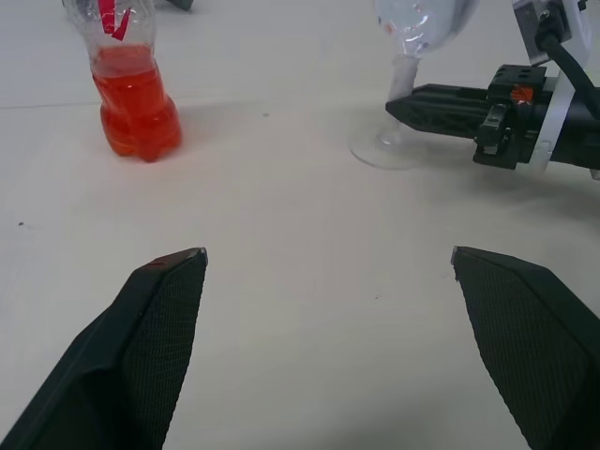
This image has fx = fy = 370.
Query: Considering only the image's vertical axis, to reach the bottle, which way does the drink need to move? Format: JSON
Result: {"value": "up"}
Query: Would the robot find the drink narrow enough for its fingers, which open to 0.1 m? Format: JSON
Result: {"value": true}
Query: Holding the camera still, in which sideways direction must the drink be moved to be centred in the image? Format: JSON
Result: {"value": "right"}
